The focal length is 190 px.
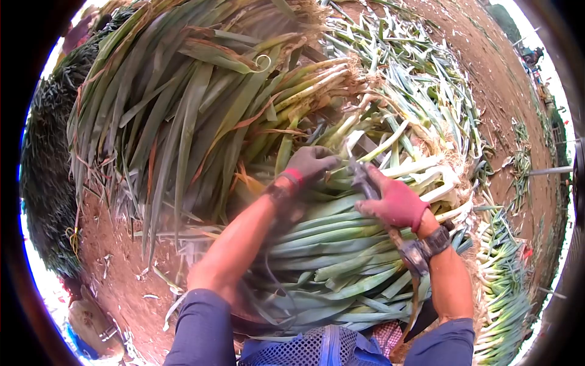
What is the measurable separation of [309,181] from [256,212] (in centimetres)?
12.0

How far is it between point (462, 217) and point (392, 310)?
14.25 inches

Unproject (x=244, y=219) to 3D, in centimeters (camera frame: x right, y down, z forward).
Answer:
(-9.7, 5.3, 28.3)

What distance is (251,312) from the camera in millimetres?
276

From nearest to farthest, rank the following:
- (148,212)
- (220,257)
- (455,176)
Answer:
(220,257), (148,212), (455,176)

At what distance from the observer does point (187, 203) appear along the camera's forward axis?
1.185ft

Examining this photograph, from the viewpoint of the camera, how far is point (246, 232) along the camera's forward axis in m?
0.270

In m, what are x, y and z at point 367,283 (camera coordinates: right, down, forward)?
(0.128, 0.202, 0.332)

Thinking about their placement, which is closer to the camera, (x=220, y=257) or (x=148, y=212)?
(x=220, y=257)

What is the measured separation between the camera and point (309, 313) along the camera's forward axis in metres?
0.306

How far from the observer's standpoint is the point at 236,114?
337 millimetres

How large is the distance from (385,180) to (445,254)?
0.555 feet

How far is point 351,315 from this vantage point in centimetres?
32.3

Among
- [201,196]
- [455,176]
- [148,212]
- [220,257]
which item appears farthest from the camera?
[455,176]

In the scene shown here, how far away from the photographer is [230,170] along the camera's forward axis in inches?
14.62

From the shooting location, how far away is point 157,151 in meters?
0.276

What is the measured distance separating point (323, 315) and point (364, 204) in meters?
0.243

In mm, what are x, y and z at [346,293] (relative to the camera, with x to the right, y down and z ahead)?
(83, 214, 321)

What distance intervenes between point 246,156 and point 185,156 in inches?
6.02

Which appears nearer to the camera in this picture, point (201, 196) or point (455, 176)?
point (201, 196)

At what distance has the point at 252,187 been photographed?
0.389 m

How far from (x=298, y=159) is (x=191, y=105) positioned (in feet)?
0.784
